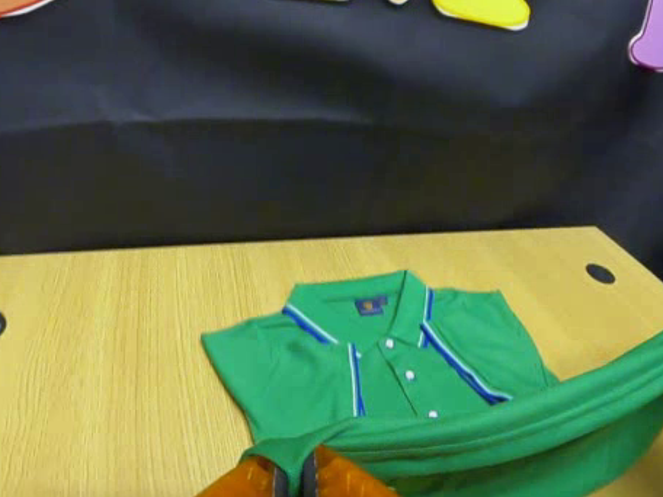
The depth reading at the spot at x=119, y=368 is 37.1 centimeters.
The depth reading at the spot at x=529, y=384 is 40.3 centimeters.
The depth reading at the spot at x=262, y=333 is 44.1 centimeters.
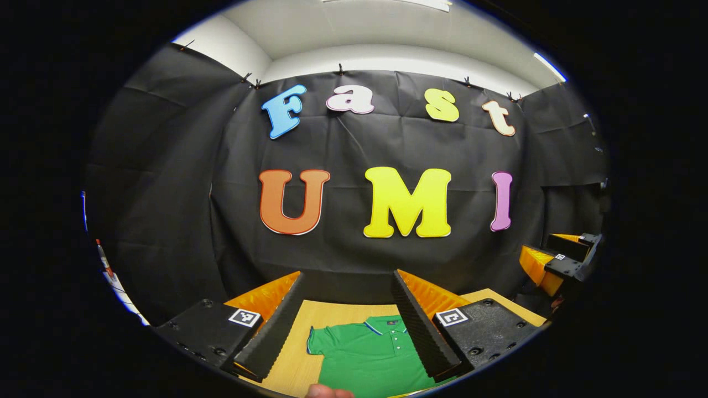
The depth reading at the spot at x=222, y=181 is 61.9 centimeters.
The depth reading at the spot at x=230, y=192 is 62.8 centimeters.
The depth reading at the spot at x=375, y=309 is 56.4 centimeters.
